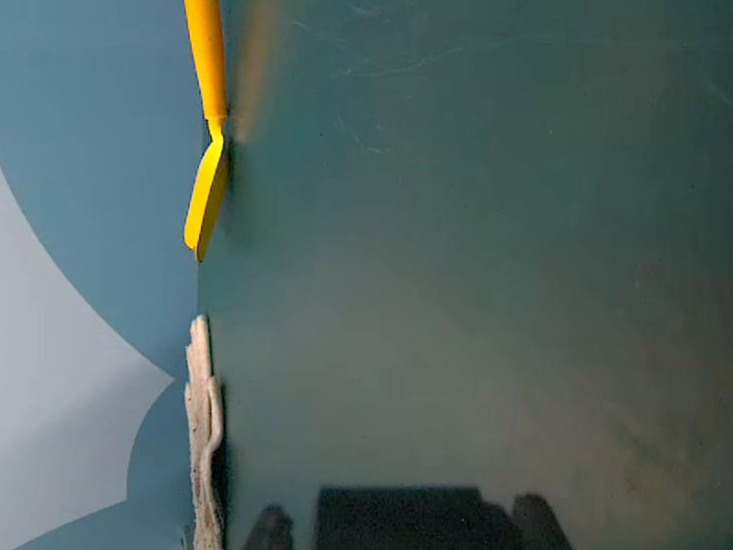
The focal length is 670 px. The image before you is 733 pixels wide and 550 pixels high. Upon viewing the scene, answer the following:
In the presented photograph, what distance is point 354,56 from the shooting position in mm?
258

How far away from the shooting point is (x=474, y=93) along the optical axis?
177 millimetres

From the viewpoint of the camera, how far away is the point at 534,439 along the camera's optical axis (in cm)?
16.4

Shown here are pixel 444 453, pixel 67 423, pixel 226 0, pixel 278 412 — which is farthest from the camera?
pixel 67 423

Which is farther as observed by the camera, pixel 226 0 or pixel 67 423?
pixel 67 423

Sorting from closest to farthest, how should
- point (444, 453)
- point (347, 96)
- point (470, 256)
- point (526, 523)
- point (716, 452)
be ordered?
point (526, 523)
point (716, 452)
point (470, 256)
point (444, 453)
point (347, 96)

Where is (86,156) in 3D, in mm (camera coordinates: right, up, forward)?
(-270, 111, 648)

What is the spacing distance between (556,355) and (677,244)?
1.69 inches

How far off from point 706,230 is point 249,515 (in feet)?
1.332

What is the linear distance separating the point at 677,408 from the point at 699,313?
17 mm

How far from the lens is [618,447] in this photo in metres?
0.137

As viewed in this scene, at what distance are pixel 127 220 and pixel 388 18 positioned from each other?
517mm

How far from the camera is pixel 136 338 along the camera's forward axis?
0.718 m

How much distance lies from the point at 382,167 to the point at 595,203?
11.2 cm

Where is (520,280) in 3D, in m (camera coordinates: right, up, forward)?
(0.038, 0.000, 0.164)

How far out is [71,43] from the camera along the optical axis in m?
0.613

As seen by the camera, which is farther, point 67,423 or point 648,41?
point 67,423

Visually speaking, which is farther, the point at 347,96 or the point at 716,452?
the point at 347,96

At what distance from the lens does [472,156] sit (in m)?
0.179

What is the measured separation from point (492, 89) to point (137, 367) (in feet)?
2.076

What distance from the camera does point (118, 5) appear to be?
24.27 inches

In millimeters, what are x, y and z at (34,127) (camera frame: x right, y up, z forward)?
(-311, 133, 625)

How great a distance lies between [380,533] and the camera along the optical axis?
8.2 centimetres
